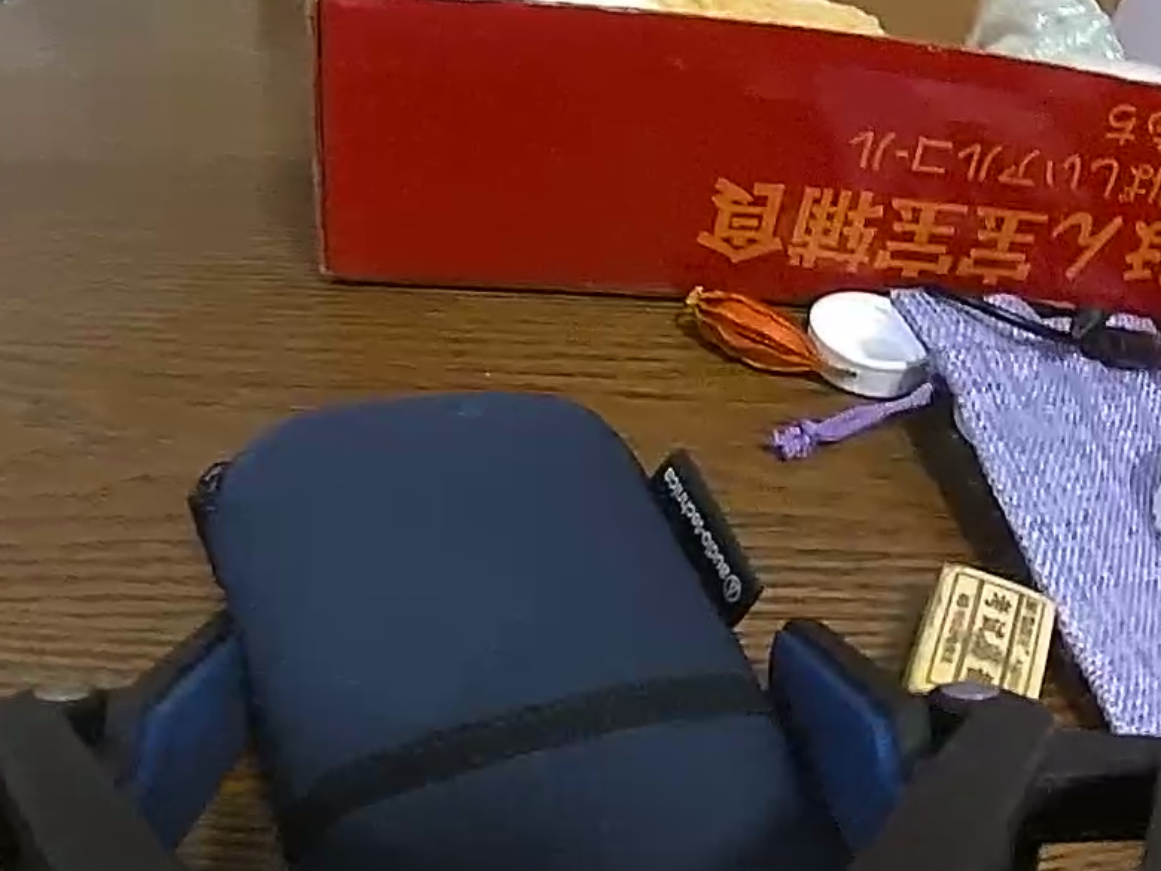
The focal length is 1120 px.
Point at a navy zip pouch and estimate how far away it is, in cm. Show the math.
Location: (493, 635)
Endpoints: (255, 742), (729, 626)
Apparent size = √((729 − 255)² + (742 − 626)²) = 488 px
Physical size ≈ 6.1 cm
Depth = focal length × physical size ÷ apparent size = 1120 × 6.1 ÷ 488 = 14.0 cm
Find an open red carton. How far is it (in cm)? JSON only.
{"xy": [828, 171], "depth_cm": 23.9}
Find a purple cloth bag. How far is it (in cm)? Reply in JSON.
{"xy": [1126, 498], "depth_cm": 19.7}
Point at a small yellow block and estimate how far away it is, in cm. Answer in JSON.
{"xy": [977, 635], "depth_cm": 16.4}
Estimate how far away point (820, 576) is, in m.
0.192
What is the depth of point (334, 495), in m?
0.149
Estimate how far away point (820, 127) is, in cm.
23.2
